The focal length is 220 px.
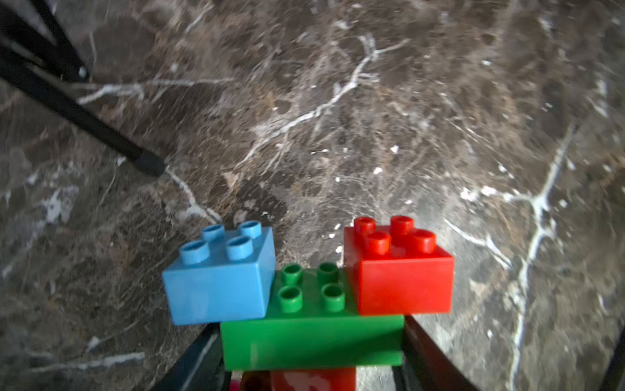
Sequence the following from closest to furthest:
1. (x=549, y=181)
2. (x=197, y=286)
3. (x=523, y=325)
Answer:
(x=197, y=286) → (x=523, y=325) → (x=549, y=181)

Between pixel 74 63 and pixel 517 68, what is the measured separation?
454mm

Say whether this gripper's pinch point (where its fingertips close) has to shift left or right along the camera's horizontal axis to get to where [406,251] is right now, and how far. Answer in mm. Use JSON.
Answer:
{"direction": "right", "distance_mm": 35}

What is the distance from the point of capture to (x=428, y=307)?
74 millimetres

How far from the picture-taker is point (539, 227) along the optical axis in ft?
0.703

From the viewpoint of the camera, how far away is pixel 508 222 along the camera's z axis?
214 millimetres

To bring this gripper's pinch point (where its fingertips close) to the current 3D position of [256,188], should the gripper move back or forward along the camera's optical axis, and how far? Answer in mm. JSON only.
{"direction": "forward", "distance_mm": 111}

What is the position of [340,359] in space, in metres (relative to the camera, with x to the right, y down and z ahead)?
(0.012, 0.055, 0.076)

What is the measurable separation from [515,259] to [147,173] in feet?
1.137

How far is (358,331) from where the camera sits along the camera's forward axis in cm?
7.5

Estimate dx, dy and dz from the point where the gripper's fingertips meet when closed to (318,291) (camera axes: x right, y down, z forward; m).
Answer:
(0.005, -0.013, -0.008)

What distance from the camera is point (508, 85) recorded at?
24.4cm

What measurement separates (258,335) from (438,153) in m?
0.227

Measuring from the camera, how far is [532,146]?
0.231 m

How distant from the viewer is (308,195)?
0.681 ft

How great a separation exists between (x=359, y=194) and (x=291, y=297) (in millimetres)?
144

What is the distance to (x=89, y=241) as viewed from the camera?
18.9cm

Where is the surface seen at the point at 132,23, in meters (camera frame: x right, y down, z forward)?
(-0.184, -0.164, 0.231)

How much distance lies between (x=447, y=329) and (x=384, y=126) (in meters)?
0.184

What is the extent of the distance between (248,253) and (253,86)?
19.6 centimetres

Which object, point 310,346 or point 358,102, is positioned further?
point 358,102

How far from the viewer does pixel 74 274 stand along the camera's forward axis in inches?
7.23

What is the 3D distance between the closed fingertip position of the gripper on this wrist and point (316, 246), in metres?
0.104

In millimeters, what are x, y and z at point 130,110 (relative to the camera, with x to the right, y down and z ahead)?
(-172, -72, 213)

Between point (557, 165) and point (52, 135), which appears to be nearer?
point (52, 135)

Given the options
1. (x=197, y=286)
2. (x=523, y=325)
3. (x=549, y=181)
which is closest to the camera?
(x=197, y=286)

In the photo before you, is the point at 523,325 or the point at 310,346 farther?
the point at 523,325
